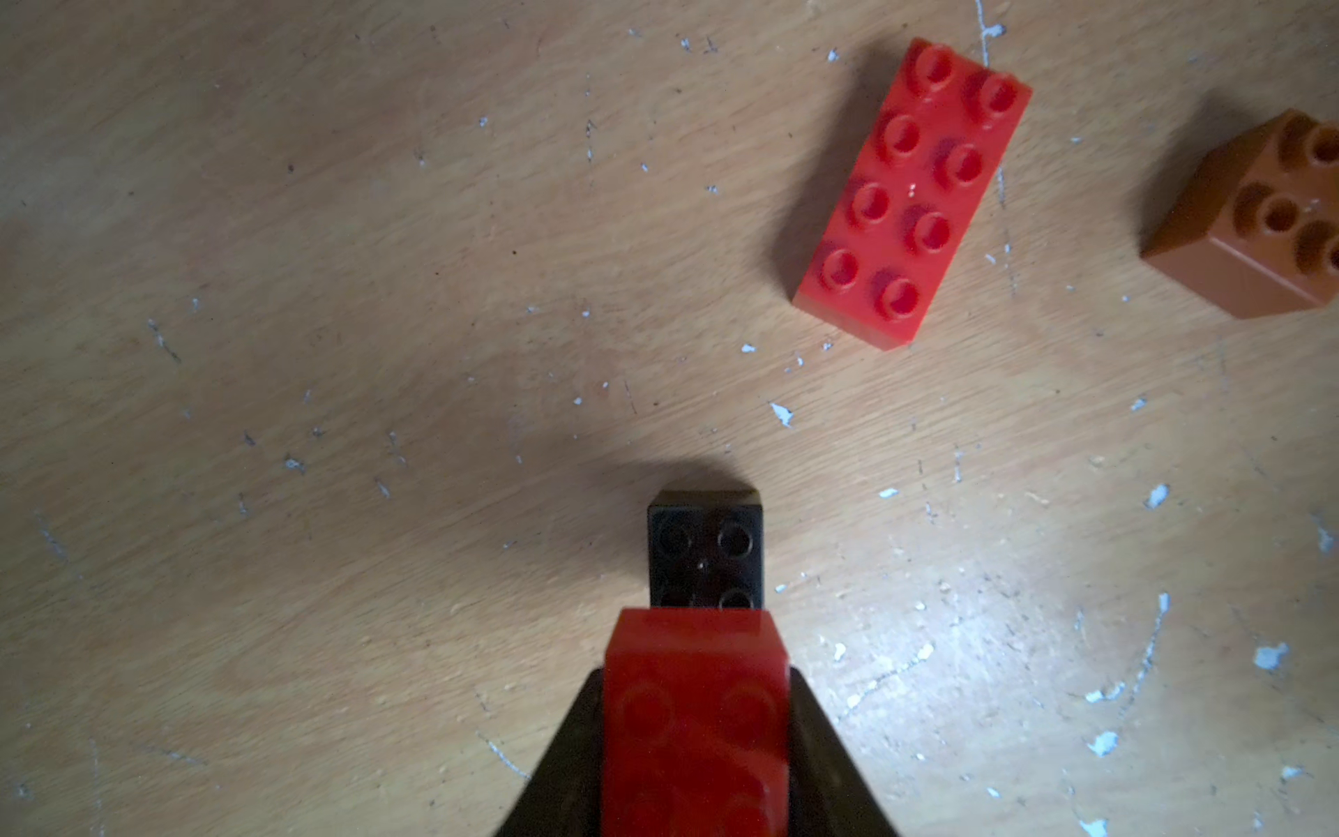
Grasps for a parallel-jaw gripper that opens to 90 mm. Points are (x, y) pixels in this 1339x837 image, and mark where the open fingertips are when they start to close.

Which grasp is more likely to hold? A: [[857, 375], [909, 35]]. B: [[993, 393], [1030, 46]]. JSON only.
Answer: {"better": "A", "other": "slips"}

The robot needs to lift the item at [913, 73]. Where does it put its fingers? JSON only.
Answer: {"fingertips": [[805, 169], [986, 257]]}

